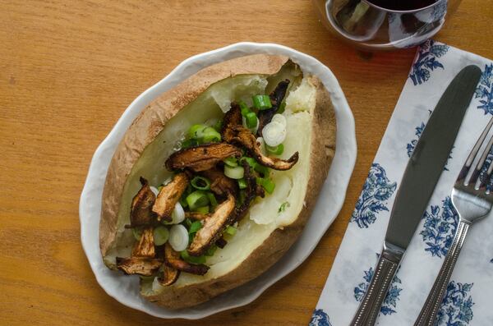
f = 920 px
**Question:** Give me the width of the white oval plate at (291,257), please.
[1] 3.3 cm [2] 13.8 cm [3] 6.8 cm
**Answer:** [2] 13.8 cm

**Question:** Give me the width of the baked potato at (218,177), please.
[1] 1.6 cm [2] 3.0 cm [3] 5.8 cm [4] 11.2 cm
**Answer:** [4] 11.2 cm

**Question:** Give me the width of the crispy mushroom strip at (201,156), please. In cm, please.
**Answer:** 1.4 cm

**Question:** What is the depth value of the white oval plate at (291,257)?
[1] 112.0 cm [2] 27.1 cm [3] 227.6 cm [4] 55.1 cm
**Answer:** [4] 55.1 cm

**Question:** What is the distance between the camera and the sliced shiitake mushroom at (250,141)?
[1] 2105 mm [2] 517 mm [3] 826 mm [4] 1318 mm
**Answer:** [2] 517 mm

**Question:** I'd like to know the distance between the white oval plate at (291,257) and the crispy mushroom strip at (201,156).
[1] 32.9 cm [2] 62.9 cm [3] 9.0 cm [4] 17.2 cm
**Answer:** [3] 9.0 cm

